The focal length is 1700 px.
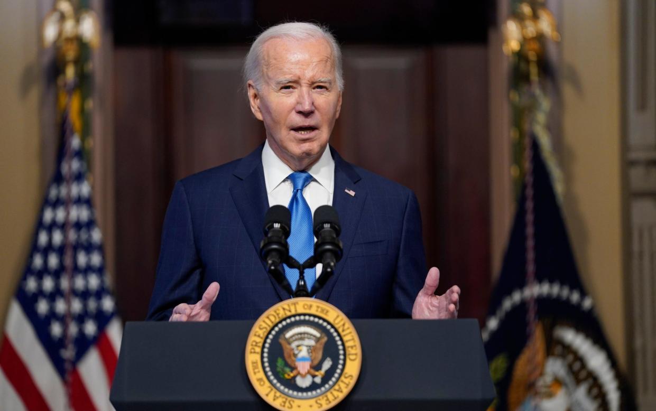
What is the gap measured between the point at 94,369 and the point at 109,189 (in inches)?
39.6

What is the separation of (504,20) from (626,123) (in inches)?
31.8

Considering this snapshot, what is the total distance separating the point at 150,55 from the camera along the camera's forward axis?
9086 millimetres

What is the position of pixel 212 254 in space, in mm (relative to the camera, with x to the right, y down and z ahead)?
(-287, 123, 4238)

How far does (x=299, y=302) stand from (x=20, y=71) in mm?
5613

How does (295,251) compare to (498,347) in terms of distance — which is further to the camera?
(498,347)

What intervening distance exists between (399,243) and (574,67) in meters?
4.41

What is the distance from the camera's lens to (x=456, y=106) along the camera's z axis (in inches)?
362

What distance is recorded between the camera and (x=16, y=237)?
8.41 metres

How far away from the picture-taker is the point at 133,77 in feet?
29.5

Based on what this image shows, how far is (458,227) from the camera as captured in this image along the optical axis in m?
9.09

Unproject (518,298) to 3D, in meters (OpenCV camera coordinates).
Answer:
(0.92, 0.45, 8.20)

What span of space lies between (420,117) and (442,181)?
40 centimetres

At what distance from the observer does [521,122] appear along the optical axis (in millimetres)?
8539

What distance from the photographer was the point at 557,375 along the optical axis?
8.11 meters

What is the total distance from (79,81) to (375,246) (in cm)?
430

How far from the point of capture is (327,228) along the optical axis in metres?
3.40

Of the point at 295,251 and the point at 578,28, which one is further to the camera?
the point at 578,28

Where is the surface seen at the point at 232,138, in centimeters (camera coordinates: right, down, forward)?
(-52, -36, 923)

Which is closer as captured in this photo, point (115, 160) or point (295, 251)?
point (295, 251)

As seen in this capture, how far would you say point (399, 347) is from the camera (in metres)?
3.19
